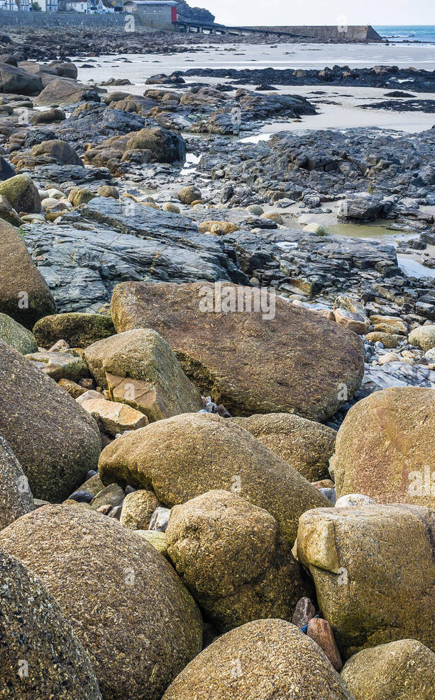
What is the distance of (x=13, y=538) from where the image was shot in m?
2.70

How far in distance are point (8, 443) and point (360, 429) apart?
216 cm

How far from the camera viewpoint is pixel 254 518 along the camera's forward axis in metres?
3.14

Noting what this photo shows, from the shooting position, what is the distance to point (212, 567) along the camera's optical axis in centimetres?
301

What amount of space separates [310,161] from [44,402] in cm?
1444

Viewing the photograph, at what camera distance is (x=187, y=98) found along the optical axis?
30.5 metres

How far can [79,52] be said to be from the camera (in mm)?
57807

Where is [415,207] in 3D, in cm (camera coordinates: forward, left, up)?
(1483, -449, 324)

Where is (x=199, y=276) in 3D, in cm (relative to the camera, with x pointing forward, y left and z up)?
(878, 23, 98)

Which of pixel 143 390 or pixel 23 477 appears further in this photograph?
pixel 143 390

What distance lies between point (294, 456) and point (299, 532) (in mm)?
1565

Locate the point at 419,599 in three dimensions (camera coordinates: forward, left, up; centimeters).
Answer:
(314, -95, -118)

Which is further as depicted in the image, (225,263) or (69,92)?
(69,92)

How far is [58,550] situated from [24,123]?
2309 cm

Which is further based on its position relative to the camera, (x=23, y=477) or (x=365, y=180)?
(x=365, y=180)

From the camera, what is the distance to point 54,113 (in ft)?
79.1

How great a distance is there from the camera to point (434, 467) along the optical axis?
3858 mm

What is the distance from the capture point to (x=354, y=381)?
656cm

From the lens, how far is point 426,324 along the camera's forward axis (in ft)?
29.9

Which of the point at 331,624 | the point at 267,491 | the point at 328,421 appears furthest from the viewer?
the point at 328,421

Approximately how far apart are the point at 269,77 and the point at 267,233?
115 feet

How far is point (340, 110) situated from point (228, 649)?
3065 cm

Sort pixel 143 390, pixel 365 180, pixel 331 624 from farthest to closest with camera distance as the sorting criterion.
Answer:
pixel 365 180, pixel 143 390, pixel 331 624
